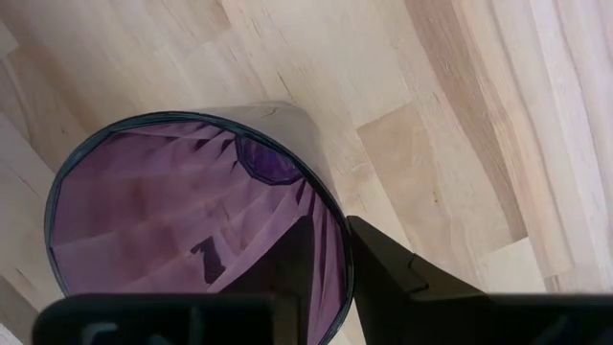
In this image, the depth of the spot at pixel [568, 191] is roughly 0.253 m.
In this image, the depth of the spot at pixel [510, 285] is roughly 0.284 m.
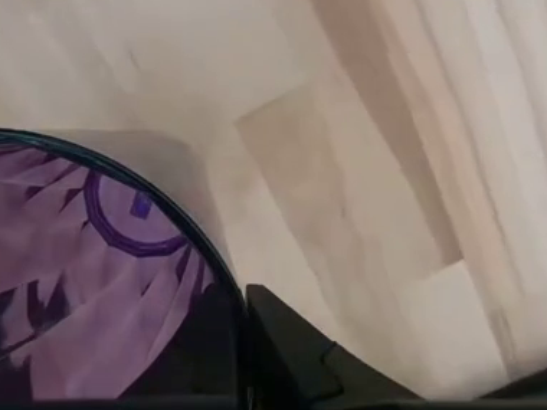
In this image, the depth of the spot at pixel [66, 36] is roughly 0.243 m.
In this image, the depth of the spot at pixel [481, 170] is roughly 0.311 m.
